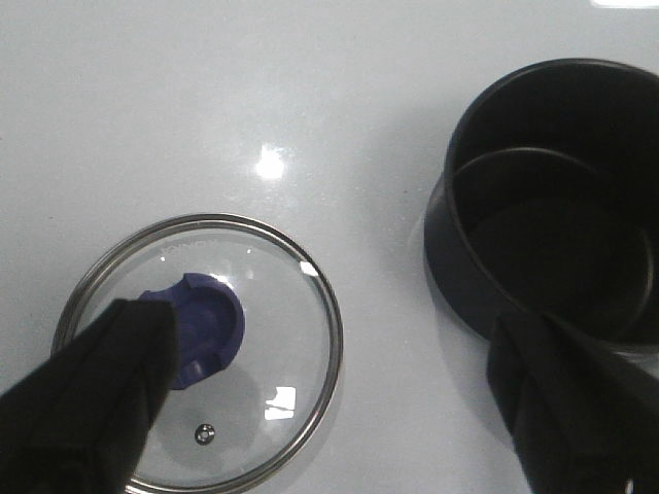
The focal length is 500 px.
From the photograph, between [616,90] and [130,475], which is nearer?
[130,475]

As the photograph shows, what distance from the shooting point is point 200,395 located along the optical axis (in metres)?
0.305

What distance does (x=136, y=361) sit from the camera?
0.283 feet

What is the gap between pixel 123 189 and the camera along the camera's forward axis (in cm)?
35.3

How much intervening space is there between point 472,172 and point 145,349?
307mm

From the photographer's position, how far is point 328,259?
33.9cm

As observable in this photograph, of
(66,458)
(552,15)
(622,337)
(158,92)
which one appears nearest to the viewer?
(66,458)

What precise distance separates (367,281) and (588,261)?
14.9 centimetres

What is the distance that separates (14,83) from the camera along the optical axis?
382mm

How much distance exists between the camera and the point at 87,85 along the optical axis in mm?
384

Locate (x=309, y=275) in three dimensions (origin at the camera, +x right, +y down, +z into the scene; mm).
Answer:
(-14, 34, 333)

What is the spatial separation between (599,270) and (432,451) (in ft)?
0.533

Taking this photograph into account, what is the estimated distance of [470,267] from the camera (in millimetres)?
262

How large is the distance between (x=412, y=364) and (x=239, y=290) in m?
0.120

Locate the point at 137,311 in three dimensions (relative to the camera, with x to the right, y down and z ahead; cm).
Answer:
(-3.8, 1.7, 10.1)

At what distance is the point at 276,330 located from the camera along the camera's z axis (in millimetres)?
320

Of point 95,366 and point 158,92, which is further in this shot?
point 158,92

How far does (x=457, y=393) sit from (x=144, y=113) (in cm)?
29.2

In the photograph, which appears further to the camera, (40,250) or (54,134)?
(54,134)

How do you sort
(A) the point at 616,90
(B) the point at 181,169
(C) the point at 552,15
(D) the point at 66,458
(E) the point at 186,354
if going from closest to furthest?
(D) the point at 66,458, (E) the point at 186,354, (A) the point at 616,90, (B) the point at 181,169, (C) the point at 552,15

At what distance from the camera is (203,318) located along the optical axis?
272mm

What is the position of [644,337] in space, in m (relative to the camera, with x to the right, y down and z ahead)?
(0.192, 0.069, 0.312)

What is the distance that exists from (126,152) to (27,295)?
0.115 metres
